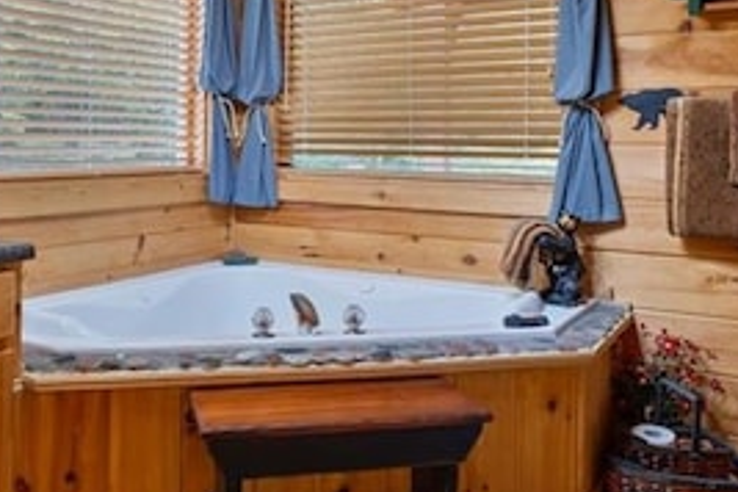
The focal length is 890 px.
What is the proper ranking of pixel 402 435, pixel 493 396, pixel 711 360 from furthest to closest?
pixel 711 360
pixel 493 396
pixel 402 435

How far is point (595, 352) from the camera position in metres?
2.59

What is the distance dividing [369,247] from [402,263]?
0.15m

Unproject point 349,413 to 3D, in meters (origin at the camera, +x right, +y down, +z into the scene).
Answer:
(-0.05, 0.39, 2.14)

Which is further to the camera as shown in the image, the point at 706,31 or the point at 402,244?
the point at 402,244

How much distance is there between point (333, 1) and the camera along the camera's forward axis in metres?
3.57

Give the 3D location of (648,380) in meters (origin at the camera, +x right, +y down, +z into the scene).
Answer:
(0.88, 0.41, 3.01)

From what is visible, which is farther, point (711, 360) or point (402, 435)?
point (711, 360)

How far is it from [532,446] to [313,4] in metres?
1.97

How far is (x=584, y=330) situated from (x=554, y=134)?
0.82m

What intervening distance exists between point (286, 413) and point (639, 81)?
1.74m

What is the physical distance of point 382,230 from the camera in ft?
11.6

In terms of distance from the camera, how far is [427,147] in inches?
136

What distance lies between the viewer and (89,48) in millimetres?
3078

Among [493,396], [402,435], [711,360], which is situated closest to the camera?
[402,435]

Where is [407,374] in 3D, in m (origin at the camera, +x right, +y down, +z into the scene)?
(0.09, 0.33, 2.42)

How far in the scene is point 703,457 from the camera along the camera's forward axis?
275 cm

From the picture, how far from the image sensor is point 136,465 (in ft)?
7.38

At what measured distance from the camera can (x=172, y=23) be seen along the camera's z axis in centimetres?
348

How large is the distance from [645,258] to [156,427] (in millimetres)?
1736

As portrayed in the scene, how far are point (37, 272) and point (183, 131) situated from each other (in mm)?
973

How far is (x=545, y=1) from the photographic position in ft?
10.5

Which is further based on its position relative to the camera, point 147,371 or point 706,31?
point 706,31
